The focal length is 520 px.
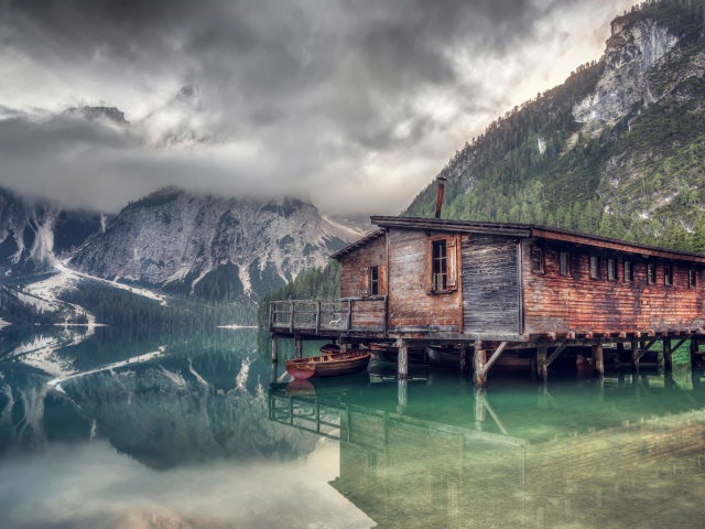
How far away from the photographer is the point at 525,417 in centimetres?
1873

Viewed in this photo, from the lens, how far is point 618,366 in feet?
113

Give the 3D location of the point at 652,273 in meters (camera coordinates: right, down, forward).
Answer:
(18.17, 0.57, 31.25)

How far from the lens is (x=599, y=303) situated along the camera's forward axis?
27.4 m

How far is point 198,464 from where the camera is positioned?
1402cm

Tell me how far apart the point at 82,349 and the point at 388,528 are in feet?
270

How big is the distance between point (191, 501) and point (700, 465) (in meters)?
11.4

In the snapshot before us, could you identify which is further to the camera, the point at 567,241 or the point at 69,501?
the point at 567,241

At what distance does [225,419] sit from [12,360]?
49115 mm

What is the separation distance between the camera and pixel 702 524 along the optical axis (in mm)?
8461

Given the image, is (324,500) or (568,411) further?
(568,411)

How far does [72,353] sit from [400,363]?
59069 millimetres

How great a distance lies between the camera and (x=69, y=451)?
16047mm

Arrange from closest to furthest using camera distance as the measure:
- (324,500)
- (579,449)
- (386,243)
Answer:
(324,500) → (579,449) → (386,243)

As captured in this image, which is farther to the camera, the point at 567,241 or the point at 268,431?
the point at 567,241

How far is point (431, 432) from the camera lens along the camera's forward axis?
1636 centimetres

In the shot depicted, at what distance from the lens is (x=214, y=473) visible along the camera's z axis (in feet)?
42.7

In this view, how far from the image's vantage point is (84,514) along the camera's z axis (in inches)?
409

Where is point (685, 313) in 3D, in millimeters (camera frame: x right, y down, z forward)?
(21664, 3187, 33562)

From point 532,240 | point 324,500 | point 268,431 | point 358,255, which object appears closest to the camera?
point 324,500

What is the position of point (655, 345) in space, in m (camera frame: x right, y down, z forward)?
(26.01, 6.94, 44.25)

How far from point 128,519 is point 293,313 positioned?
25024 mm

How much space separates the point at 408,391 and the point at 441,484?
15.2m
